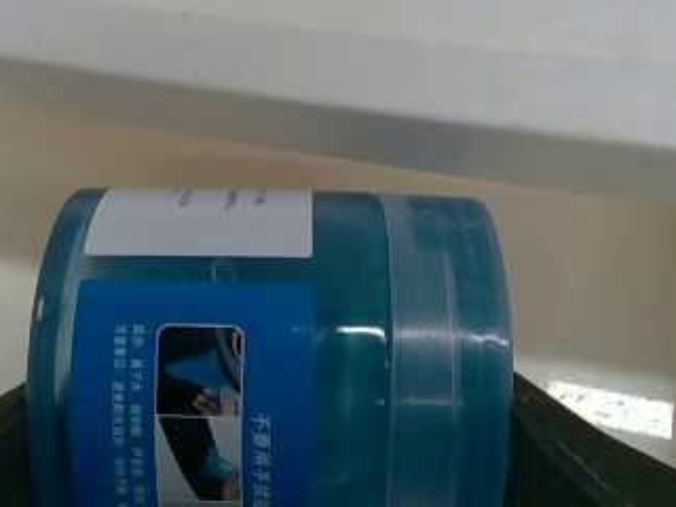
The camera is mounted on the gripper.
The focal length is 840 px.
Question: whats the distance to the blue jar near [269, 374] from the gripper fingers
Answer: About 3.9 centimetres

